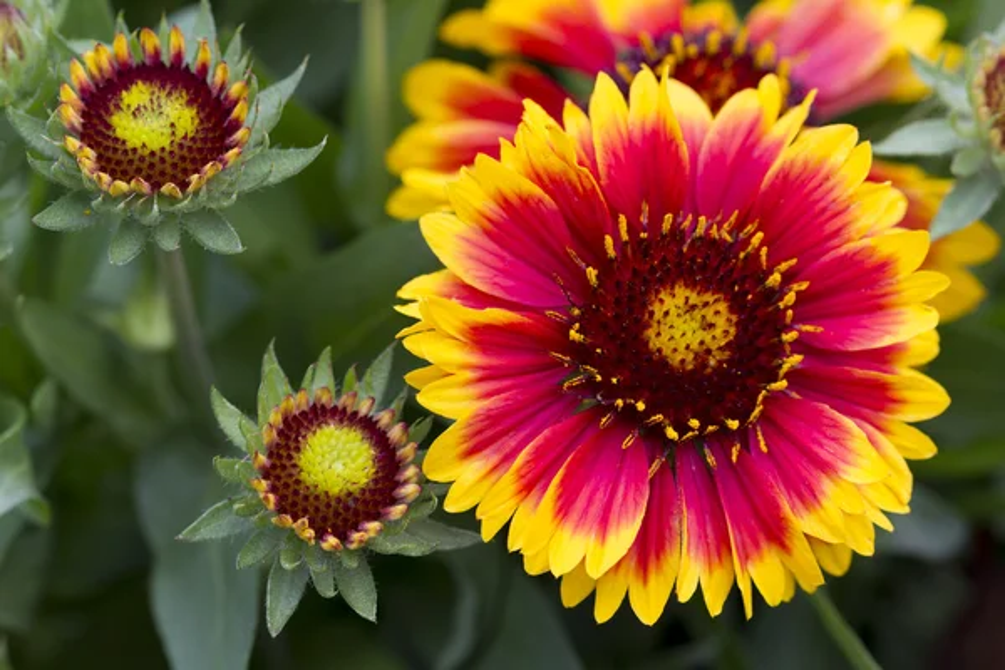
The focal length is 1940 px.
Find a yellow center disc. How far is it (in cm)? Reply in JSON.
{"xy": [337, 459], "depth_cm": 27.5}
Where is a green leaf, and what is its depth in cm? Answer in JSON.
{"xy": [275, 166], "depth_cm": 28.4}
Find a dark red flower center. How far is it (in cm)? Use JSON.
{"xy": [684, 329], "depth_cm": 30.2}
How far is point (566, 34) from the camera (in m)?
0.363
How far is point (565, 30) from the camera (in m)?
0.363
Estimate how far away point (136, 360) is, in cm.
36.2
